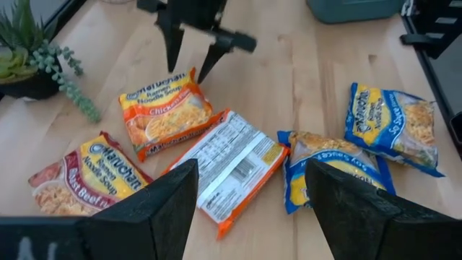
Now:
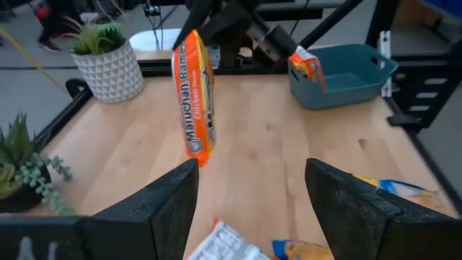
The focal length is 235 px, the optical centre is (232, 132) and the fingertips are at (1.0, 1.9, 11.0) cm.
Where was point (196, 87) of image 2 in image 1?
out of view
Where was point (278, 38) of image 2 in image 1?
out of view
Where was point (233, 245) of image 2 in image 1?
[242, 130]
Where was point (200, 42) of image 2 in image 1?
out of view
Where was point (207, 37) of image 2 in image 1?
out of view
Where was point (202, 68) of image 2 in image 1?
out of view
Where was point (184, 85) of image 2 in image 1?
out of view
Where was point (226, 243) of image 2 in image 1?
[236, 128]
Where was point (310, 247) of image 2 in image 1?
[312, 136]
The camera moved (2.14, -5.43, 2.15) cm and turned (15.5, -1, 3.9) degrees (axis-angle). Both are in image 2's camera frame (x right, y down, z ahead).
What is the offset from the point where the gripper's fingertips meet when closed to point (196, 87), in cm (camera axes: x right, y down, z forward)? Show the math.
In image 1: out of view, so can't triangulate
Depth by eye ≈ 21.3 cm
Right of the camera = (x - centre x) * depth / focal length = (196 - 232) * 21.3 / 235 = -3.3 cm
Down from the camera = (y - centre y) * depth / focal length = (87 - 132) * 21.3 / 235 = -4.1 cm
From the fingertips = (right, down, depth) - fingertips = (-3.3, -4.1, 21.3) - (1.0, 1.9, 11.0) = (-4.3, -6.0, 10.3) cm
Between the fingers? no
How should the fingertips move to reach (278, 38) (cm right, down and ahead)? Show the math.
In image 1: out of view, so can't triangulate
Depth by eye ≈ 24.7 cm
Right of the camera = (x - centre x) * depth / focal length = (278 - 232) * 24.7 / 235 = 4.8 cm
Down from the camera = (y - centre y) * depth / focal length = (38 - 132) * 24.7 / 235 = -9.9 cm
From the fingertips = (right, down, depth) - fingertips = (4.8, -9.9, 24.7) - (1.0, 1.9, 11.0) = (3.8, -11.8, 13.7) cm
Between the fingers? no
